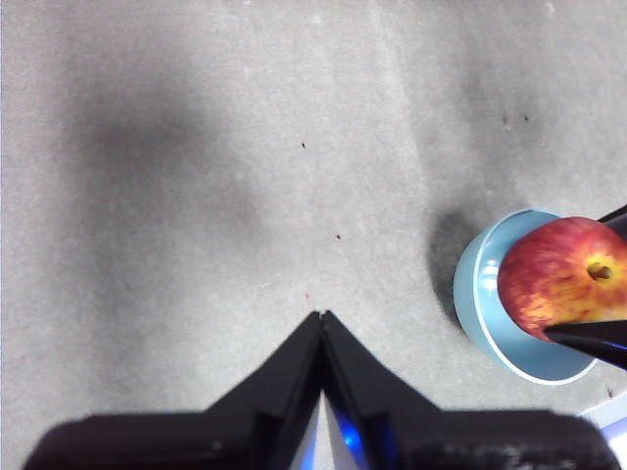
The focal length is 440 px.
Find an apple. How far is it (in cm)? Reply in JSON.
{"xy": [562, 274], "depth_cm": 26.7}
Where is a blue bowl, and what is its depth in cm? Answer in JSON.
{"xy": [541, 361], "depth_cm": 31.6}
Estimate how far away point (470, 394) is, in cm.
33.7
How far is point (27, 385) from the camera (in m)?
0.25
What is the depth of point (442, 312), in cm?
34.4
